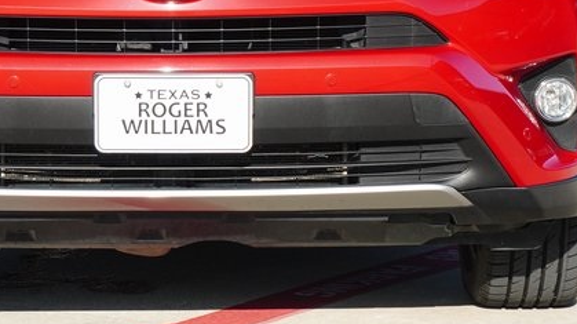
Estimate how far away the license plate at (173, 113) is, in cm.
549.0
